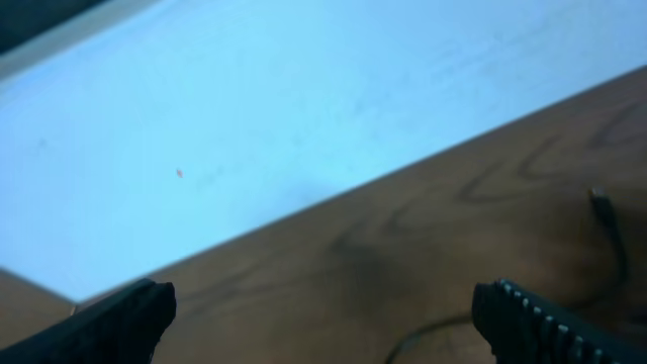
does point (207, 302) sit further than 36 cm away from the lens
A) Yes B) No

A

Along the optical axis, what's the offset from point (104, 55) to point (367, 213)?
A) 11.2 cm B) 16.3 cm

B

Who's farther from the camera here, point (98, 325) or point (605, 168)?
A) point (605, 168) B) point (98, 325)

A

